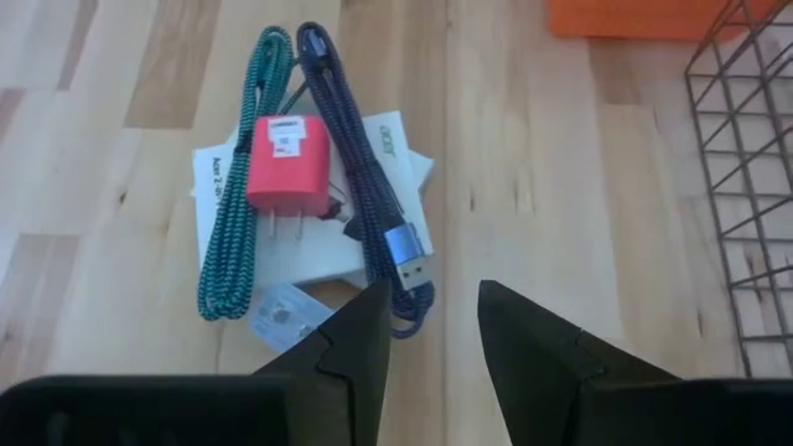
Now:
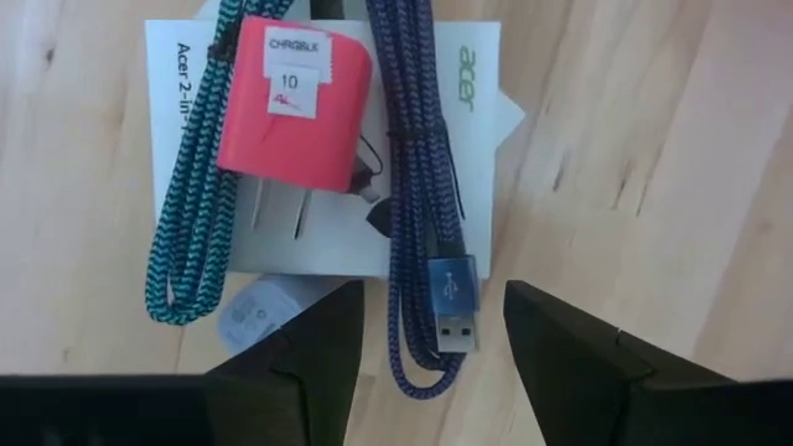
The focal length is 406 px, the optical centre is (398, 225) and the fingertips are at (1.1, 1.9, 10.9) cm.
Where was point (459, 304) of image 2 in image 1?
[409, 251]
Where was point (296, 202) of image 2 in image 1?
[295, 228]
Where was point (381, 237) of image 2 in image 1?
[355, 242]
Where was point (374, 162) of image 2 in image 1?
[341, 197]
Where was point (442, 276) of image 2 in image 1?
[395, 238]
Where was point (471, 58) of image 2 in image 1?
[387, 131]
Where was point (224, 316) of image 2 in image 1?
[254, 314]
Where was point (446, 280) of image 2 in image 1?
[398, 240]
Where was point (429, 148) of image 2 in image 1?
[370, 173]
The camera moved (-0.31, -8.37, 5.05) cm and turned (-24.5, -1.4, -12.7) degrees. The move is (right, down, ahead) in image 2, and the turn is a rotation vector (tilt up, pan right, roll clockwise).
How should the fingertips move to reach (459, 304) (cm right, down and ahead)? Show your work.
In image 1: (409, 251)
Lens distortion: small
With the camera's turn undone = (409, 251) rotated by (24.5, 1.4, 12.7) degrees = (434, 75)
Shift in y = 75 - 304 = -229 px
Pixels from centre = 75 - 225 = -150 px
Depth = (focal length * move down - pixels from centre * move ahead) / shift = (406 * (-8.37) - (-150) * 5.05) / (-229) = (-3398.22 - (-757.5)) / (-229) = -2640.72 / (-229) = 11.5 cm
Right of the camera = (x - centre x) * depth / focal length = (459 - 398) * 11.5 / 406 = 1.7 cm
Down from the camera = (y - centre y) * depth / focal length = (304 - 225) * 11.5 / 406 = 2.2 cm
From the fingertips = (right, down, depth) - fingertips = (1.7, 2.2, 11.5) - (1.1, 1.9, 10.9) = (0.6, 0.3, 0.6) cm
Would the fingertips close on that exact spot? yes
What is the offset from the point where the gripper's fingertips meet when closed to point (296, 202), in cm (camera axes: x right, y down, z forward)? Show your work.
In image 1: (295, 228)
Lens distortion: small
With the camera's turn undone = (295, 228) rotated by (24.5, 1.4, 12.7) degrees = (318, 20)
Shift in y = 20 - 202 = -182 px
Pixels from centre = 20 - 225 = -205 px
Depth = (focal length * move down - pixels from centre * move ahead) / shift = (406 * (-8.37) - (-205) * 5.05) / (-182) = (-3398.22 - (-1035.25)) / (-182) = -2362.97 / (-182) = 13.0 cm
Right of the camera = (x - centre x) * depth / focal length = (296 - 398) * 13.0 / 406 = -3.3 cm
Down from the camera = (y - centre y) * depth / focal length = (202 - 225) * 13.0 / 406 = -0.7 cm
From the fingertips = (right, down, depth) - fingertips = (-3.3, -0.7, 13.0) - (1.1, 1.9, 10.9) = (-4.4, -2.6, 2.1) cm
Would the fingertips close on that exact spot? no
